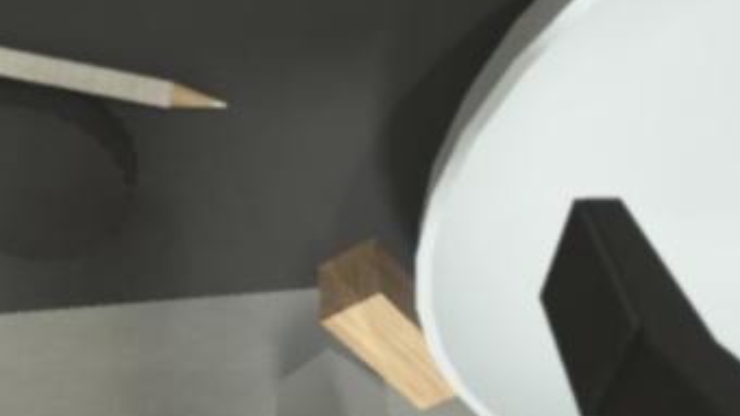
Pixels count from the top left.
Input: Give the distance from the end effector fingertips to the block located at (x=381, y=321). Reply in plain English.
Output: The gap between the jaw tips and the block located at (x=381, y=321) is about 136 mm.
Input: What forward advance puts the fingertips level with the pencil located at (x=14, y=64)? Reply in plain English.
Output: The axial distance from the jaws to the pencil located at (x=14, y=64) is 90 mm.
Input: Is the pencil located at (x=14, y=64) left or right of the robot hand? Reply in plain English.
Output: Aligning the TCP with the pencil located at (x=14, y=64) requires a shift to the left.
